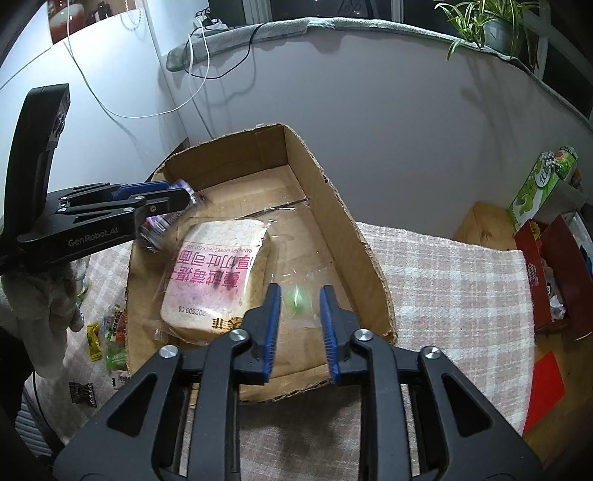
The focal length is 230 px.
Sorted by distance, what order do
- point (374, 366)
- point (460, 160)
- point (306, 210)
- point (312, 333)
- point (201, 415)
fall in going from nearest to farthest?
1. point (201, 415)
2. point (374, 366)
3. point (312, 333)
4. point (306, 210)
5. point (460, 160)

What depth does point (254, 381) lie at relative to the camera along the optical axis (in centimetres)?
6.6

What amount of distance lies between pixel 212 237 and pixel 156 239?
52 mm

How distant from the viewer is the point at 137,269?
149mm

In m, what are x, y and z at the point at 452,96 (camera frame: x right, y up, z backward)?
(0.336, 0.298, -0.344)

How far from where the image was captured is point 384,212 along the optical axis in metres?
0.68

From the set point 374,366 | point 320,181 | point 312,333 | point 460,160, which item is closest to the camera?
point 374,366

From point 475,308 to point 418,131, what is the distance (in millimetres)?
443

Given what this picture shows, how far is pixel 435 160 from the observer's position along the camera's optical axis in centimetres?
48.7

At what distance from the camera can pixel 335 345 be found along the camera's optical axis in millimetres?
77

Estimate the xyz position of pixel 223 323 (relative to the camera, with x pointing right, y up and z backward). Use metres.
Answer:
(-0.046, -0.056, -0.129)

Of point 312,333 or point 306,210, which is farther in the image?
point 306,210

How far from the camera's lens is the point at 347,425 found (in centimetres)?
11.7

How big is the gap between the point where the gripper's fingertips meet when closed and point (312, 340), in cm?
5.1

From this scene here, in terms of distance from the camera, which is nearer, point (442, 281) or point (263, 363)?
point (263, 363)

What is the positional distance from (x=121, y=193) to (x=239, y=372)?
17.3 centimetres

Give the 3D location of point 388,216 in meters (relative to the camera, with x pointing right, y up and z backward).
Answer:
(0.290, 0.054, -0.686)

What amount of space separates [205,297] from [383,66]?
1.662 feet

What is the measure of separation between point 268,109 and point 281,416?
604 mm

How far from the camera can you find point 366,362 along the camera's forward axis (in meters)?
0.07

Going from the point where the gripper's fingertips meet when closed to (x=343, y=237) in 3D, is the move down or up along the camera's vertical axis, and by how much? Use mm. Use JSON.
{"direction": "up", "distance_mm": 34}

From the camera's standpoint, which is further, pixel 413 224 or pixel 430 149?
pixel 413 224

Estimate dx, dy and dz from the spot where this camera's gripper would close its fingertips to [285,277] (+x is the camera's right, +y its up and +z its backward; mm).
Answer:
(-11, -1, -62)

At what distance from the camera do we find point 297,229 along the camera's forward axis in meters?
0.22

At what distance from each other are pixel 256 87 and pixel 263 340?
0.57 meters

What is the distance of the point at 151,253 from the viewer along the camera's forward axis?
0.565ft

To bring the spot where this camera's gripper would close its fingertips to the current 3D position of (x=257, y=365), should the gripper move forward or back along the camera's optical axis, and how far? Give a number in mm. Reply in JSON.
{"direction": "back", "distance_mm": 61}
